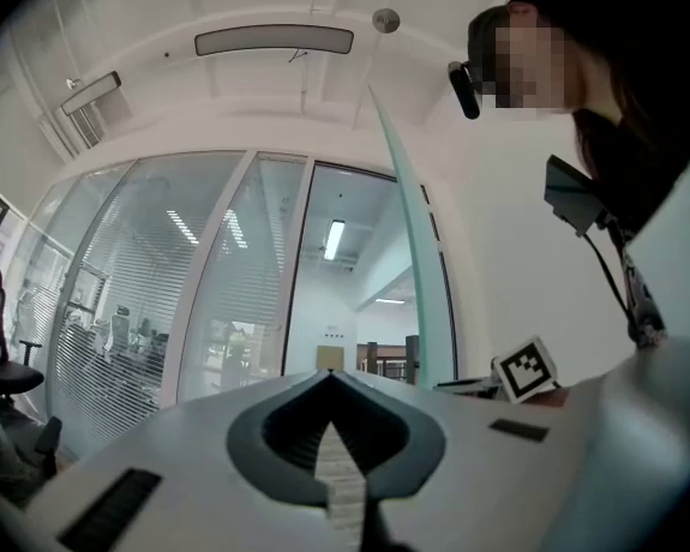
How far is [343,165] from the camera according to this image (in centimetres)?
123.8

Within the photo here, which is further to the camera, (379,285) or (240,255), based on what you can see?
(379,285)

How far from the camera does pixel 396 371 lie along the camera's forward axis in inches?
123.62

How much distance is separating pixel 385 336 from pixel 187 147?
519.4 centimetres

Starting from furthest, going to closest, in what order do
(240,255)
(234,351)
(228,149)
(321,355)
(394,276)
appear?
(321,355)
(394,276)
(228,149)
(240,255)
(234,351)

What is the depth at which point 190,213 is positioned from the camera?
82.1 cm

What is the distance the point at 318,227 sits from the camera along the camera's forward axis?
12.685 ft

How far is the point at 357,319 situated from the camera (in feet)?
15.573

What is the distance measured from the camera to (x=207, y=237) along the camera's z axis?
30.80 inches

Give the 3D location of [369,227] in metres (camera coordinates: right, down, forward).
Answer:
(0.518, -1.042, 3.812)

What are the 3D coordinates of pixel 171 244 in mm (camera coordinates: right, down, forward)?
(-932, -179, 730)

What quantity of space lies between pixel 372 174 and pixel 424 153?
0.886m

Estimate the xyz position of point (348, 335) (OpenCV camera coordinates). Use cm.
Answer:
(10.1, 152.8, 451.7)

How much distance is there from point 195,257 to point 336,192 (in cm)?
283.5

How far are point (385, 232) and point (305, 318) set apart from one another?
2.757m

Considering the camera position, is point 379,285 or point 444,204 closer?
point 444,204

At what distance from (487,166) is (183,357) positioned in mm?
2175

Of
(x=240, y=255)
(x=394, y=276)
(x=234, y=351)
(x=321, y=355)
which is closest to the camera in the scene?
(x=234, y=351)

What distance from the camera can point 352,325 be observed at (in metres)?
4.655

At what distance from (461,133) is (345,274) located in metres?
4.219

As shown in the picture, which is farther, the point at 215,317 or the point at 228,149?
the point at 228,149

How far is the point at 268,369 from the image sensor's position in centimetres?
65.5

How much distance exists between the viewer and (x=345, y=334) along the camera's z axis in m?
4.503
